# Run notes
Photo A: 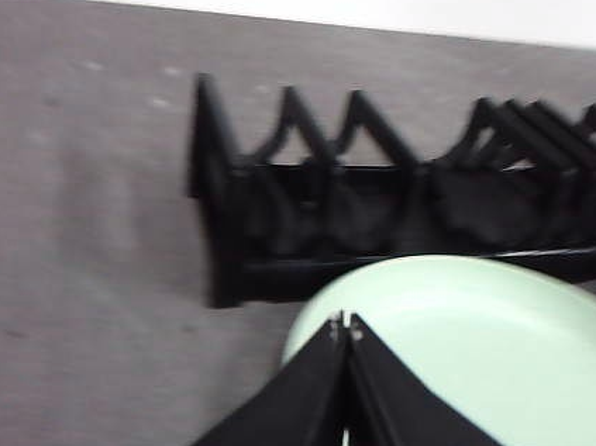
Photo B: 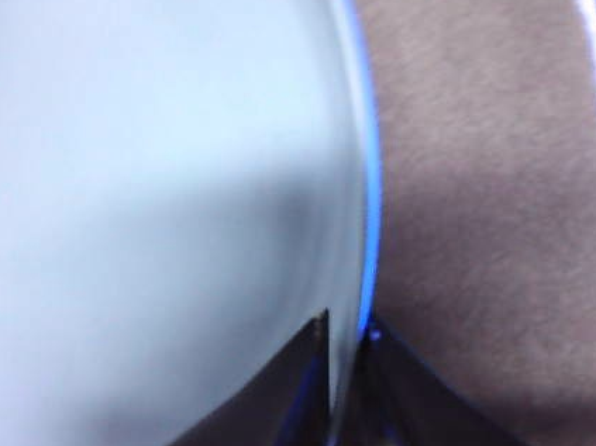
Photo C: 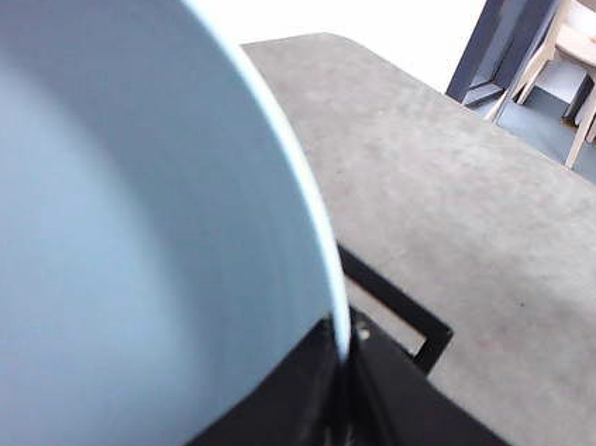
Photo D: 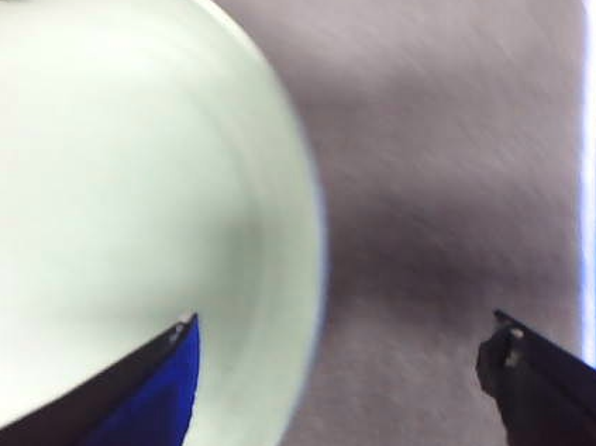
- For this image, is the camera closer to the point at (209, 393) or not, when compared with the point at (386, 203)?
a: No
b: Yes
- b
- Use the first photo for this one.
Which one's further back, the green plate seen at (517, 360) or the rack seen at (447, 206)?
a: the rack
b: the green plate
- a
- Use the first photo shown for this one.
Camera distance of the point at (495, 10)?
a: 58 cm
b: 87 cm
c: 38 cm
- b
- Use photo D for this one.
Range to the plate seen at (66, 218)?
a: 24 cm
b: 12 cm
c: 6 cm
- a
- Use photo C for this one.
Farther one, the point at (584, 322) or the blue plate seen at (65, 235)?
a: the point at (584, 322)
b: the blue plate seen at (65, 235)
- a
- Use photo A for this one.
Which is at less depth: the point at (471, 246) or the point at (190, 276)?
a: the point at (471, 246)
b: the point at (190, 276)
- b
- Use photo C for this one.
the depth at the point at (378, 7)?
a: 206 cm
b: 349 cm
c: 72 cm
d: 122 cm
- d
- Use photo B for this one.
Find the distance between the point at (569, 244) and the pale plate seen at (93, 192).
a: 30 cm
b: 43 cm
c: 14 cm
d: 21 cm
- c
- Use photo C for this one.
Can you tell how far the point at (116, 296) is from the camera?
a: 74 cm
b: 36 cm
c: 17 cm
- c
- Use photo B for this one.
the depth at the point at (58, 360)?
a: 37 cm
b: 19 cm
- b
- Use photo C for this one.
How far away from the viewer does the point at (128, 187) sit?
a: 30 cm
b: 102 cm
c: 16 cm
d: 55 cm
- c
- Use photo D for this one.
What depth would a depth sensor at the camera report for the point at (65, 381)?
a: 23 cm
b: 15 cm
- a
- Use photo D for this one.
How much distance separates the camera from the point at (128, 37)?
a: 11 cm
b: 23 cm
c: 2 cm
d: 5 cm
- b
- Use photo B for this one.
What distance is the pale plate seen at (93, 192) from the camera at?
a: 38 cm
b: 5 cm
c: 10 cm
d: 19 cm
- d
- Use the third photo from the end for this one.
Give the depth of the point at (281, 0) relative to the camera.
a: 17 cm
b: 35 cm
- a
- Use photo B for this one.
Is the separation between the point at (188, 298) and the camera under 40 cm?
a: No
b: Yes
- b
